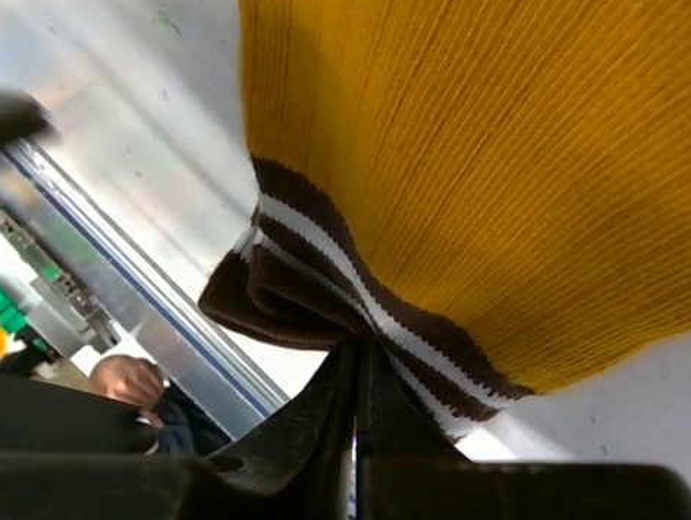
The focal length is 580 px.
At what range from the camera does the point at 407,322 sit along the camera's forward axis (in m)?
0.115

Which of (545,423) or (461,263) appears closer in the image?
(461,263)

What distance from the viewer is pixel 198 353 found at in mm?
399

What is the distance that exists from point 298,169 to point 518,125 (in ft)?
0.180

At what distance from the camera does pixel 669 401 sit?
8.9 cm

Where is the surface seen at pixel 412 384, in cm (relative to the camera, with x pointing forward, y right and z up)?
(12.8, 1.5, -2.8)

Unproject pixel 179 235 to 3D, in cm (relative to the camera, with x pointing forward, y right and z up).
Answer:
(24.7, -6.9, 1.0)

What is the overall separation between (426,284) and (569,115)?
0.046 m

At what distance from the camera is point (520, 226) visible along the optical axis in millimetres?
77

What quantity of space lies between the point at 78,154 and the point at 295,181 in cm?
20.1

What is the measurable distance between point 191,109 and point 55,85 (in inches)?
4.24

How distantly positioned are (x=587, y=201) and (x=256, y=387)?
0.326m

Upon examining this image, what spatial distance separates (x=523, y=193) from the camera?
73 millimetres

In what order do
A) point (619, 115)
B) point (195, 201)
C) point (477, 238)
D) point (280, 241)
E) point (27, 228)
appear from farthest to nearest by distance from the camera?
point (27, 228) → point (195, 201) → point (280, 241) → point (477, 238) → point (619, 115)

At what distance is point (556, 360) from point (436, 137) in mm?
43

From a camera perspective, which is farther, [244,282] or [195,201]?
[195,201]

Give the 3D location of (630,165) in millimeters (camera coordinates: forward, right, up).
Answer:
(60, 30, 10)

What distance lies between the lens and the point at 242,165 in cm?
15.0

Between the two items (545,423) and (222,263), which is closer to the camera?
(545,423)

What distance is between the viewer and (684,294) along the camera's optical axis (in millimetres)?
66

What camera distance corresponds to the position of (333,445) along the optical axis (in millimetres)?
83

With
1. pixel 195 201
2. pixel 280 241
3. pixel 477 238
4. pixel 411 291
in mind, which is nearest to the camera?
pixel 477 238

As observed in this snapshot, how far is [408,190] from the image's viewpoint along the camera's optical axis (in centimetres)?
8.8
